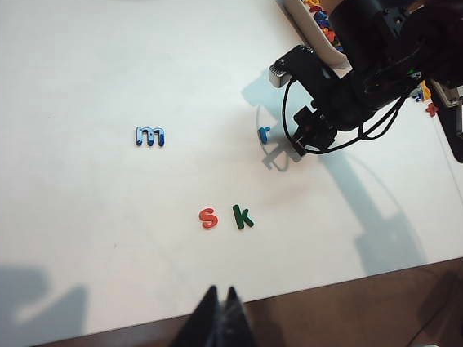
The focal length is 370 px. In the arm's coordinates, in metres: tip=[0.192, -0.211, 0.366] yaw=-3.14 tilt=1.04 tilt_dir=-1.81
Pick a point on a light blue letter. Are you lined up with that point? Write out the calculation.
Light blue letter: pixel (263, 135)
Going straight down, the gripper lands at: (116, 334)
Error right in the image ≈ 0.150 m
Error up in the image ≈ 0.263 m
Image right, in the arm's axes = (cos(yaw), sin(yaw)) = (cos(-3.14), sin(-3.14)) = (-1.000, -0.002)
Image up, in the arm's axes = (-sin(yaw), cos(yaw)) = (0.002, -1.000)
Move = error right × image right + error up × image up = 0.150 × (-1.000, -0.002) + 0.263 × (0.002, -1.000) = (-0.149, -0.263) m
Goal = tip + move = (0.192, -0.211) + (-0.149, -0.263) = (0.043, -0.474) m
Distance to move = √((-0.149)² + (-0.263)²) = 0.302 m
Lined up (within 0.02 m)? 0.302 ≥ 0.02, so no
